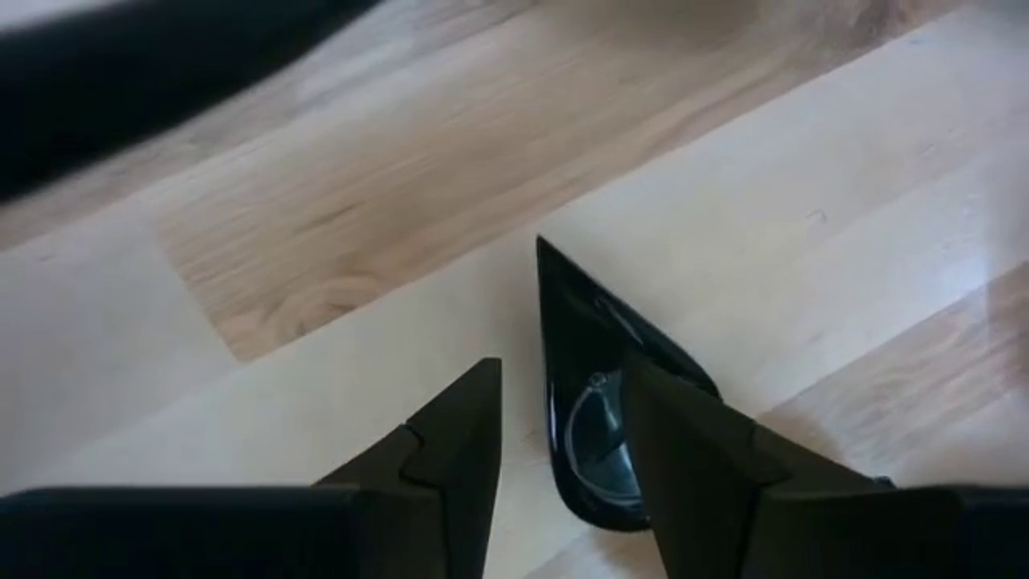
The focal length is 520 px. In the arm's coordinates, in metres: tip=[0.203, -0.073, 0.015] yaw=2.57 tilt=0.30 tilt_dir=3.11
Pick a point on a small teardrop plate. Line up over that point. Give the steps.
Small teardrop plate: at (600, 422)
Going straight down, the gripper lands at: (522, 341)
Error right in the picture ≈ 0.020 m
Error up in the picture ≈ -0.022 m
Picture right, in the arm's axes = (cos(yaw), sin(yaw)) = (cos(2.57), sin(2.57)) = (-0.841, 0.541)
Picture up, in the arm's axes = (-sin(yaw), cos(yaw)) = (-0.541, -0.841)
Move = error right * picture right + error up * picture up = 0.020 * (-0.841, 0.541) + (-0.022) * (-0.541, -0.841) = (-0.005, 0.029) m
New position = tip + move = (0.203, -0.073) + (-0.005, 0.029) = (0.198, -0.044) m
Distance to move = sqrt((-0.005)^2 + 0.029^2) = 0.029 m
Already lined up (within 0.02 m)? 0.029 >= 0.02, so no
